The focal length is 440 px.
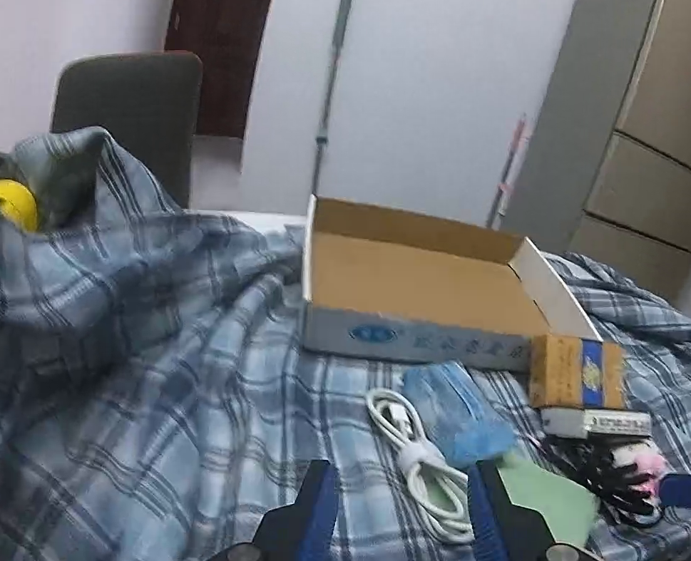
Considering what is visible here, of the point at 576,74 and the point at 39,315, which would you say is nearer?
the point at 39,315

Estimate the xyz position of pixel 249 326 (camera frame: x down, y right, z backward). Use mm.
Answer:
(30, -66, -297)

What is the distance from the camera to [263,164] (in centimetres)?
146.0

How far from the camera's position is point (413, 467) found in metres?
0.21

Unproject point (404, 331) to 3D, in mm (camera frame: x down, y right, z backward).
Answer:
(35, 40, -297)

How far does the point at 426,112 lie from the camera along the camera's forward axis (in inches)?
55.28

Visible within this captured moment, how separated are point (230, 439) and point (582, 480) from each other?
8.20 inches

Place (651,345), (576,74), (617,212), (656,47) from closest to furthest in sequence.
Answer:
1. (651,345)
2. (656,47)
3. (617,212)
4. (576,74)

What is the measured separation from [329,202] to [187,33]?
3.98m

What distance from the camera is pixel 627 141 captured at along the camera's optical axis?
0.95 m

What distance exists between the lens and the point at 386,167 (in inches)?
58.90

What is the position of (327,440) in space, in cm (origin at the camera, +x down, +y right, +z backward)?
(9.0, -1.1, -23.6)

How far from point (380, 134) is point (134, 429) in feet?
4.51

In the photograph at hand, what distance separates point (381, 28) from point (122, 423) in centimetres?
139.7

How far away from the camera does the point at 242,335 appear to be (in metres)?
0.28

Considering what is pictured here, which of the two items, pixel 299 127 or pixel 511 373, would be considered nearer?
pixel 511 373

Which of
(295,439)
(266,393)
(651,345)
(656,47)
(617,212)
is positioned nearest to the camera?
(295,439)

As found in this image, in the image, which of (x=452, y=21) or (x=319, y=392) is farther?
(x=452, y=21)

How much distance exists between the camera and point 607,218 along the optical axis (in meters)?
1.07

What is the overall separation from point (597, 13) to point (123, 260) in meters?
1.48

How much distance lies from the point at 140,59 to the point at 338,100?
0.71 meters

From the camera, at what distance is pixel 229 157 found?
3477mm

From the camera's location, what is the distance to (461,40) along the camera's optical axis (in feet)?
4.19
